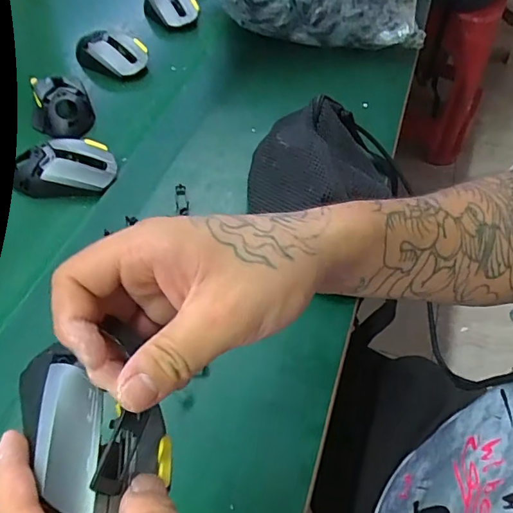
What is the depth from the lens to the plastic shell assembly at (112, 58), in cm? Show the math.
Edges: (77, 44), (148, 63)
True size parallel to the image plane ~ 10.2 cm
Apparent size = sqrt((148 - 77)**2 + (63 - 44)**2) = 73 px
Focal length ~ 490 px
Depth = focal length * true size / apparent size = 490 * 10.2 / 73 = 68.5 cm
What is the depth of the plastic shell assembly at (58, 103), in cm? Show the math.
Edges: (32, 115), (95, 115)
True size parallel to the image plane ~ 7.8 cm
Apparent size = 95 - 32 = 63 px
Depth = focal length * true size / apparent size = 490 * 7.8 / 63 = 60.7 cm
